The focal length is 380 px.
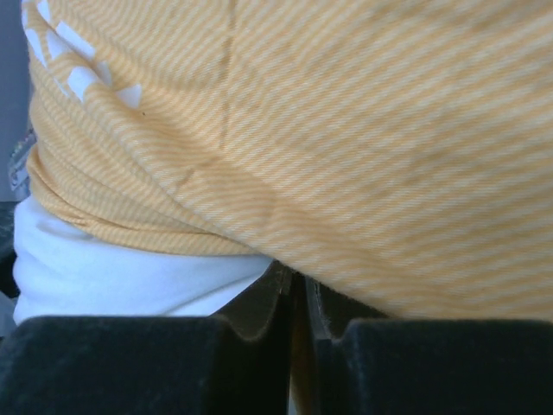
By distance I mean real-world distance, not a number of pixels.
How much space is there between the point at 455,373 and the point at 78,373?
0.032 m

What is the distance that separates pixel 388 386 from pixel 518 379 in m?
0.011

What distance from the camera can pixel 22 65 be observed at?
60.0 cm

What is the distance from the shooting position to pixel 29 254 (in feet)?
0.584

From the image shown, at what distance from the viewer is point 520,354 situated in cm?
3.0

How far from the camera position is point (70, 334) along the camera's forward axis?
0.035 m

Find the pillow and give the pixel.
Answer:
(121, 267)

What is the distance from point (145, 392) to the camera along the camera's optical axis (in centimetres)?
3.1

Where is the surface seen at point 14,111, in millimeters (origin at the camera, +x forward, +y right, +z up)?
(603, -401, 146)

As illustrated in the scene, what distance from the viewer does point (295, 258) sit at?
4.51 inches

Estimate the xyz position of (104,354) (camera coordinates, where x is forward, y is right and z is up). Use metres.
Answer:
(0.033, -0.015, -0.013)

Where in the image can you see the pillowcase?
(405,130)

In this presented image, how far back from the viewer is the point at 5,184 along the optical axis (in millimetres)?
616

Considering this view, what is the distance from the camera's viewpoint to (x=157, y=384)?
0.103ft
